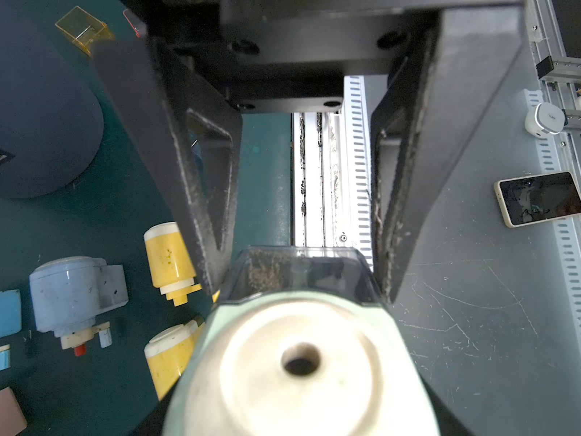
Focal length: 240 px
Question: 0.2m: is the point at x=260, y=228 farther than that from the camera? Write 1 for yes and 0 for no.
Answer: 1

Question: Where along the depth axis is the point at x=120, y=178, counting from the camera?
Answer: 0.359m, roughly.

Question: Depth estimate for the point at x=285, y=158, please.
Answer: The camera is 0.391m from the point at x=285, y=158.

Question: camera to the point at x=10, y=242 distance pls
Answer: About 0.332m.

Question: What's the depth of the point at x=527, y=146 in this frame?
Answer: Approximately 0.438m.

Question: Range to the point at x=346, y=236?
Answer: Depth: 0.374m.

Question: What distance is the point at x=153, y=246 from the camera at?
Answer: Somewhere near 0.270m.

